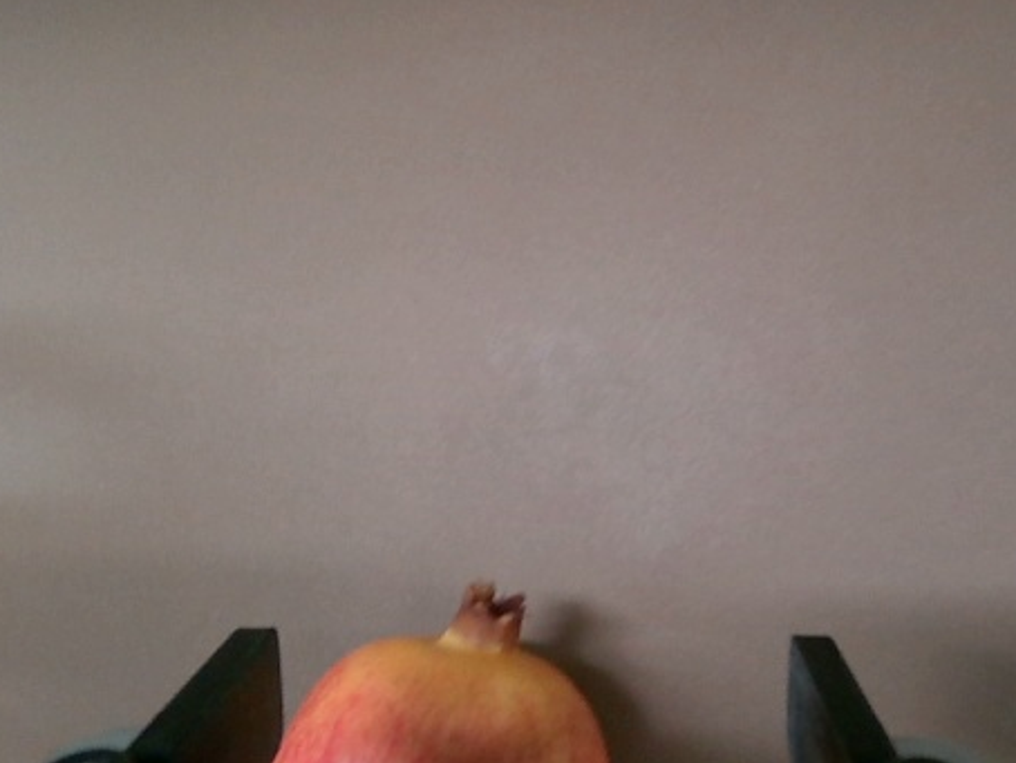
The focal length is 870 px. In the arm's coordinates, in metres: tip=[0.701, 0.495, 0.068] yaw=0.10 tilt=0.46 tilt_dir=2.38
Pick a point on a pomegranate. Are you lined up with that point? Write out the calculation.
Pomegranate: at (441, 761)
Going straight down, the gripper lands at: (634, 621)
Gap right in the image ≈ -0.022 m
Gap up in the image ≈ -0.021 m
Image right, in the arm's axes = (cos(yaw), sin(yaw)) = (cos(0.10), sin(0.10)) = (0.995, 0.100)
Image up, in the arm's axes = (-sin(yaw), cos(yaw)) = (-0.100, 0.995)
Move = gap right × image right + gap up × image up = -0.022 × (0.995, 0.100) + (-0.021) × (-0.100, 0.995) = (-0.020, -0.023) m
New position = tip + move = (0.701, 0.495) + (-0.020, -0.023) = (0.681, 0.472) m
Length of the move = √((-0.020)² + (-0.023)²) = 0.030 m
Lined up (within 0.02 m)? 0.030 ≥ 0.02, so no
